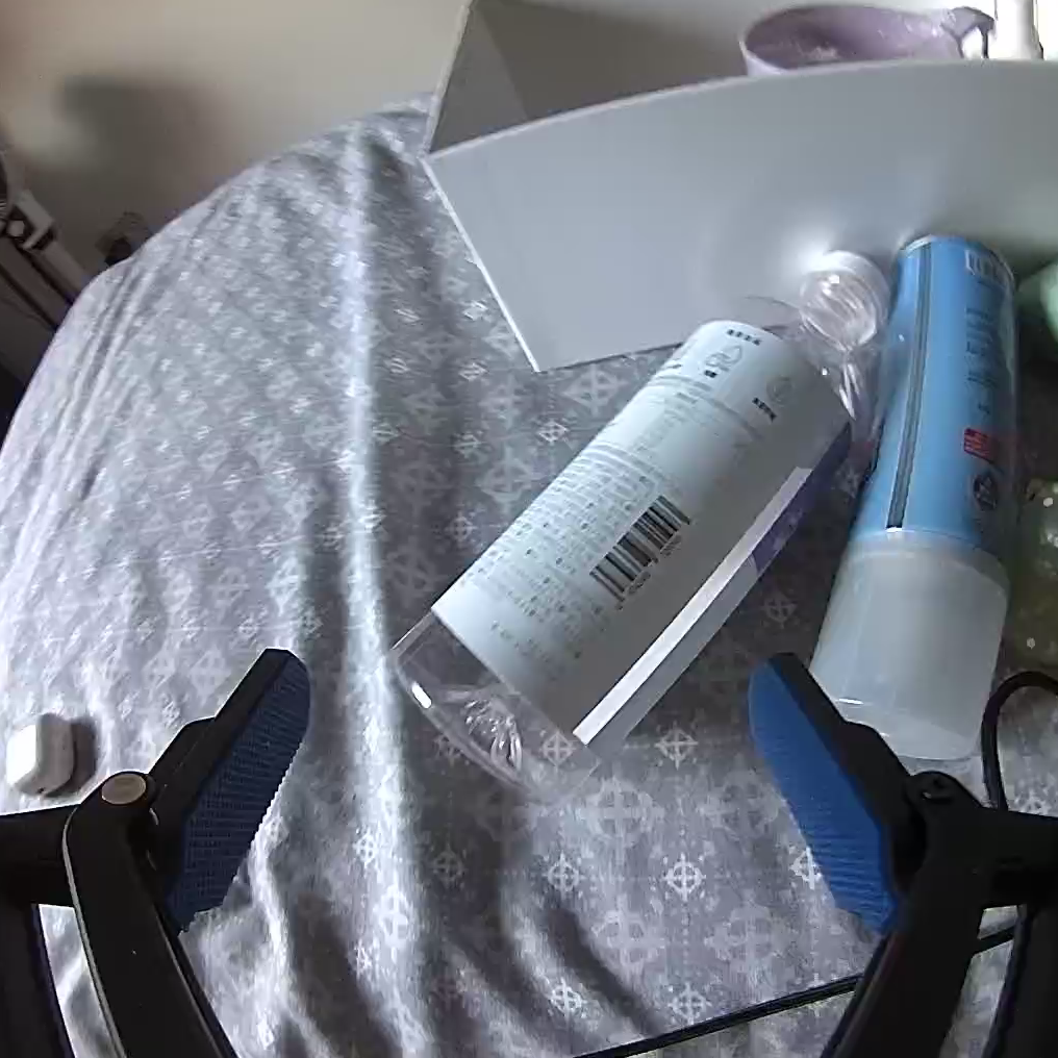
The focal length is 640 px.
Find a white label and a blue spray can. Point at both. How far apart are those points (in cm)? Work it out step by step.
White label: pixel (621, 540), depth ~ 14.9 cm
Blue spray can: pixel (915, 616), depth ~ 12.9 cm
Difference across the image ~ 7.2 cm
Depth difference = 14.9 - 12.9 = 2.0 cm
Total distance = sqrt(difference across the image**2 + depth difference**2) = sqrt(7.2**2 + 2.0**2) = 7.5 cm
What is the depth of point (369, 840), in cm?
18.5
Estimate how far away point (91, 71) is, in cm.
84.6
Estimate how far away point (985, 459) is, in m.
0.141
